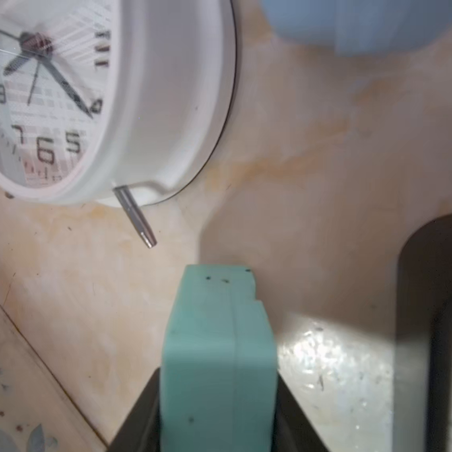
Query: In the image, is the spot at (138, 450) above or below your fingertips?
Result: below
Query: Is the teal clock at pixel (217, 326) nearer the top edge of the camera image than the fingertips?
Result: yes
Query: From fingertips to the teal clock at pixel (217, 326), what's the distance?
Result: 3.2 cm
